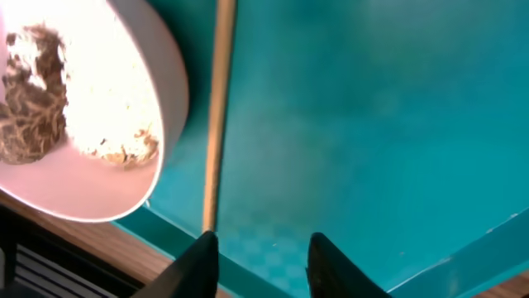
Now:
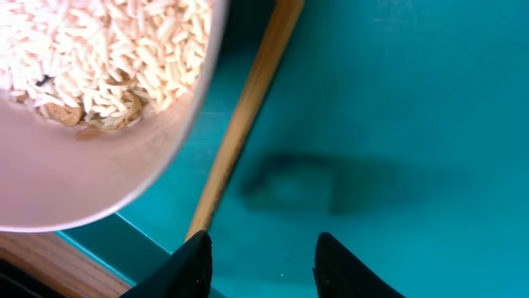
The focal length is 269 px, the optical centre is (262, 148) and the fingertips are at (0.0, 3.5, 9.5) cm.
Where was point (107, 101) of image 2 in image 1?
[136, 146]
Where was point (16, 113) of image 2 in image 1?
[91, 161]
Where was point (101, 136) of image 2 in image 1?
[137, 166]
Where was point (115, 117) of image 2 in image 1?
[142, 154]
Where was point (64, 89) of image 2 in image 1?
[114, 144]
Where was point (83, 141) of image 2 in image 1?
[128, 170]
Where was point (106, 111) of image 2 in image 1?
[137, 152]
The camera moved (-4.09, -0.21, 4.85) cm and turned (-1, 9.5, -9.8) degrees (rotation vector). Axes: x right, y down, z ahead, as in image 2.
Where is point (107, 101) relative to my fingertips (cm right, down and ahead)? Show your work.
Same point in image 1: (136, 146)
Lens distortion: small
Corrected for the turn = (136, 146) rotated by (1, -9.5, 9.8) degrees = (79, 113)
Disparity in x = 79 - 107 = -28 px
Pixels from centre = 79 - 262 = -183 px
Depth = (focal length * move right - pixels from centre * move ahead) / disparity = (269 * (-4.09) - (-183) * 4.85) / (-28) = (-1100.21 - (-887.55)) / (-28) = -212.66 / (-28) = 7.6 cm
Right of the camera = (x - centre x) * depth / focal length = (107 - 262) * 7.6 / 269 = -4.4 cm
Down from the camera = (y - centre y) * depth / focal length = (101 - 148) * 7.6 / 269 = -1.3 cm
Offset = (right, down, depth) - fingertips = (-4.4, -1.3, 7.6) - (0.0, 3.5, 9.5) = (-4.4, -4.8, -1.9) cm
Between the fingers? no
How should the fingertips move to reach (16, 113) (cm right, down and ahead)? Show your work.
Same point in image 1: (91, 161)
Lens distortion: small
Corrected for the turn = (91, 161) rotated by (1, -9.5, 9.8) degrees = (21, 120)
Disparity in y = 120 - 113 = 7 px, too small to triangulate
Depth by eye ≈ 8.6 cm
Right of the camera = (x - centre x) * depth / focal length = (16 - 262) * 8.6 / 269 = -7.9 cm
Down from the camera = (y - centre y) * depth / focal length = (113 - 148) * 8.6 / 269 = -1.1 cm
Offset = (right, down, depth) - fingertips = (-7.9, -1.1, 8.6) - (0.0, 3.5, 9.5) = (-7.9, -4.6, -0.9) cm
Between the fingers? no
